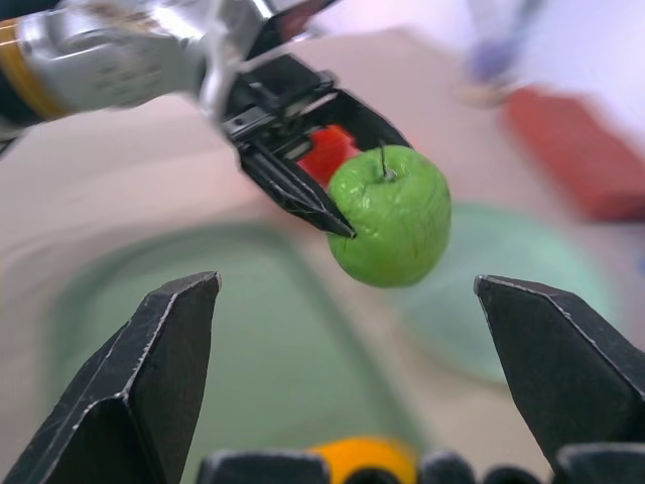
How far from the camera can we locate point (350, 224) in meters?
0.19

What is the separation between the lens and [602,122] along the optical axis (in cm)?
50.2

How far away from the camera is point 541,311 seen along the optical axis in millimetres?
77

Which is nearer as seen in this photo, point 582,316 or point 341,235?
point 582,316

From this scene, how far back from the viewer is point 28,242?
1.145 feet

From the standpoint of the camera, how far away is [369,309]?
322mm

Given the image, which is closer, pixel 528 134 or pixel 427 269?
pixel 427 269

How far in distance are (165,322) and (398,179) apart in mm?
145

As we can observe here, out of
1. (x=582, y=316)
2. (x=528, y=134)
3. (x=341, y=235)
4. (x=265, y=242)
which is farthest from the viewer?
(x=528, y=134)

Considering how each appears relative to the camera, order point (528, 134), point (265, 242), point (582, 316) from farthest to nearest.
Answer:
1. point (528, 134)
2. point (265, 242)
3. point (582, 316)

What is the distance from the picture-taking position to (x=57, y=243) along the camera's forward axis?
35.0 centimetres

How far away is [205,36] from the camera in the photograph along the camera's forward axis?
236mm

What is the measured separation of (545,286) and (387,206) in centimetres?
10.8

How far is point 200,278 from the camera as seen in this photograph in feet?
0.30

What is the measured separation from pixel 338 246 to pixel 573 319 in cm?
13.8

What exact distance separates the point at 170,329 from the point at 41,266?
0.33 meters

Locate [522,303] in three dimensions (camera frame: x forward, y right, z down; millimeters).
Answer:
(84, 43, 13)

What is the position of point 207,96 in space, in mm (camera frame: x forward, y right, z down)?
(232, -66, -85)

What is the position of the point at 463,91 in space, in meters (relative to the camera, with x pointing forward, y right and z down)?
(0.625, 0.225, -0.237)

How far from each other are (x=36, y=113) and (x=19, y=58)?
0.111 feet

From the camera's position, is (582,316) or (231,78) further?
(231,78)

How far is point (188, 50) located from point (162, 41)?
0.02 m

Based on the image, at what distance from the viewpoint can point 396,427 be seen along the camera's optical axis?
25.4 centimetres
